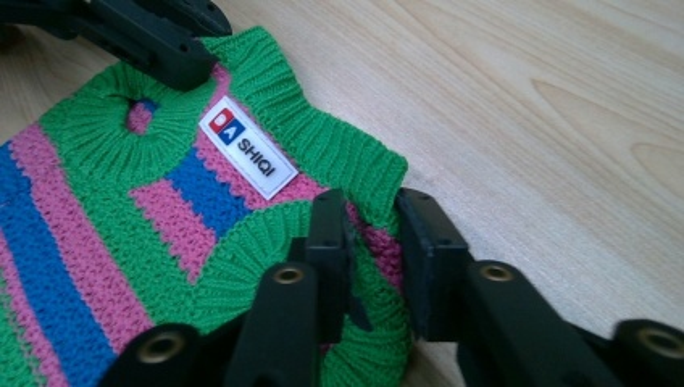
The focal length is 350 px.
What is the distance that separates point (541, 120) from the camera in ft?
0.412

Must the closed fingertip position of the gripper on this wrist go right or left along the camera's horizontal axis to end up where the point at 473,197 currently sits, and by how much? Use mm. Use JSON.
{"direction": "right", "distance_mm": 36}

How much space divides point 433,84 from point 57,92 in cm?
16.9

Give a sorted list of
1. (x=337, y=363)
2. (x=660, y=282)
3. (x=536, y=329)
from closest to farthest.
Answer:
(x=536, y=329) < (x=337, y=363) < (x=660, y=282)

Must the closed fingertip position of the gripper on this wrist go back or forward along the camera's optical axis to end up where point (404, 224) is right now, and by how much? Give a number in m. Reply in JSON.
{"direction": "back", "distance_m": 0.027}

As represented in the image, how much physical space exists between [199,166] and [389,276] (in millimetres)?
68

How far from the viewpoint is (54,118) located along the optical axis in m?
0.144

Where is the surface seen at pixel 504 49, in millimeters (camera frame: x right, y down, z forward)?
(65, -58, 140)

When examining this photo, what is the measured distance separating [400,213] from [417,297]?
0.022 metres

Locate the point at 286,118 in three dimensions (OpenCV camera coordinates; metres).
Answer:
(-0.018, -0.024, 0.114)

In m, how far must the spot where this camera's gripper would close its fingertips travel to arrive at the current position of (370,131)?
0.036

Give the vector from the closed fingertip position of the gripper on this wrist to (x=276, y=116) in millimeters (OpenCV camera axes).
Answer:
(-30, -31, 1)

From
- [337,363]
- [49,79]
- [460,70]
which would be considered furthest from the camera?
[49,79]

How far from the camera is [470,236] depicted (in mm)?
113

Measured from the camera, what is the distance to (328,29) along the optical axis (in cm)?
15.6

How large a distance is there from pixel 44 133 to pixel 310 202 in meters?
0.123

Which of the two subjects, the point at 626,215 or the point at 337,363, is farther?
the point at 626,215

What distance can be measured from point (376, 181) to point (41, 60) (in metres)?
0.185

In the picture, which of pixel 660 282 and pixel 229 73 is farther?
pixel 229 73

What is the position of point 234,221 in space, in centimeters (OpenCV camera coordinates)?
(-2.9, 0.8, 9.7)

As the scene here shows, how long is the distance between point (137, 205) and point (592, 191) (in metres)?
0.143

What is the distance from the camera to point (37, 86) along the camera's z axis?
164 millimetres

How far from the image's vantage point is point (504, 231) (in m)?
0.112

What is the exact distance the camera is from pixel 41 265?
0.103 meters

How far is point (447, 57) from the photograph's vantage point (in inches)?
5.58

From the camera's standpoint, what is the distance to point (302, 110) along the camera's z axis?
0.390ft

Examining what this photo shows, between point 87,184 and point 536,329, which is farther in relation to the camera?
point 87,184
